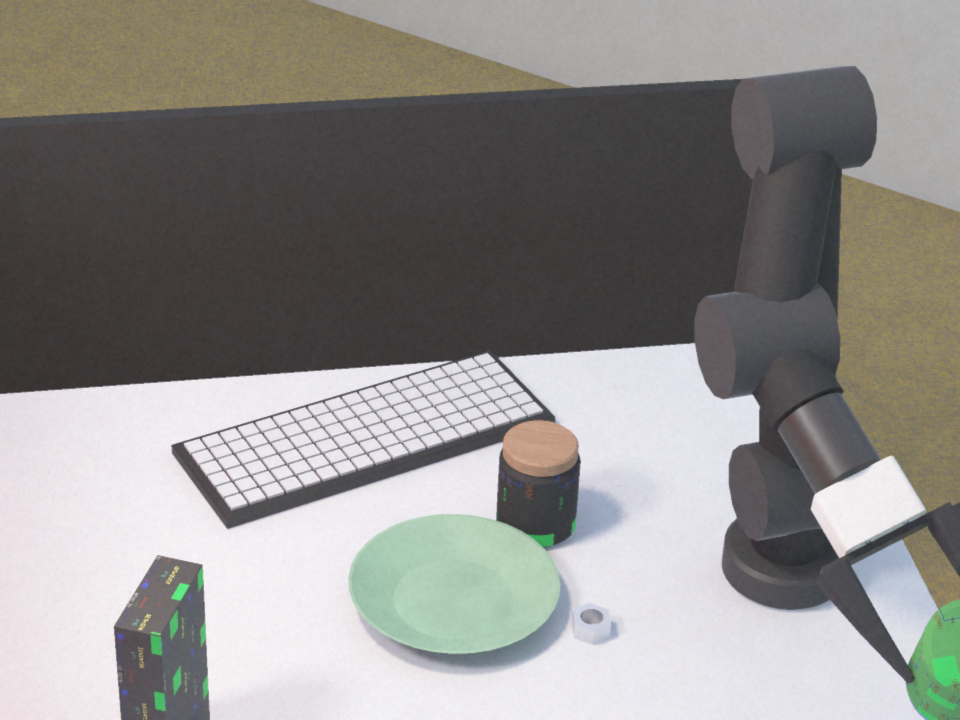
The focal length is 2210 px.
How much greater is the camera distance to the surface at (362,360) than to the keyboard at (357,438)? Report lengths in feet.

1.3

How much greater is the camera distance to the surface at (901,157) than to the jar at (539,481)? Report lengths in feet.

7.6

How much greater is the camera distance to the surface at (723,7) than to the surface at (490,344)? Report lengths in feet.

5.9

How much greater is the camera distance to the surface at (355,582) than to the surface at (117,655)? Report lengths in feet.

0.9

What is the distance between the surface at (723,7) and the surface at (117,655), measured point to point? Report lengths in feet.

9.7

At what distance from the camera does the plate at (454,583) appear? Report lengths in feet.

6.6

